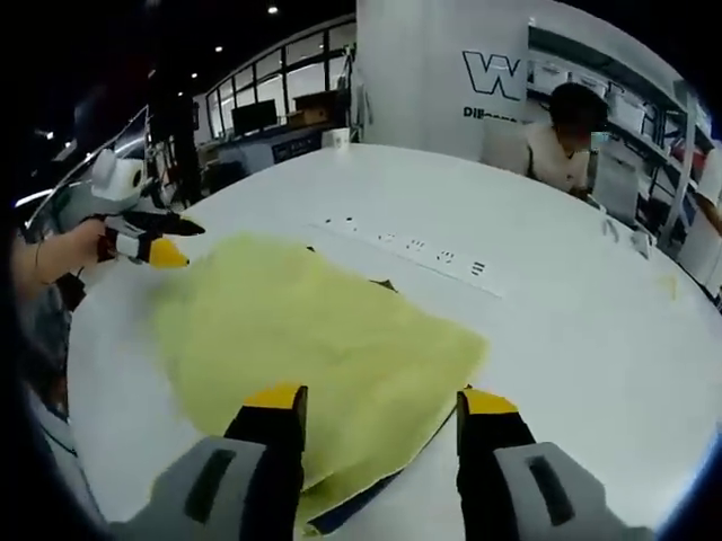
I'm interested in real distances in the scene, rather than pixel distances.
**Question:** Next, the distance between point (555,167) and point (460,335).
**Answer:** About 1.162 metres.

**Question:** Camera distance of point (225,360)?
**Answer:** About 0.180 metres.

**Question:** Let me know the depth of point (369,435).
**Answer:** About 0.134 metres.

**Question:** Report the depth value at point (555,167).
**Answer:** About 0.793 metres.

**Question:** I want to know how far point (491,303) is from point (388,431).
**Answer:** About 0.166 metres.

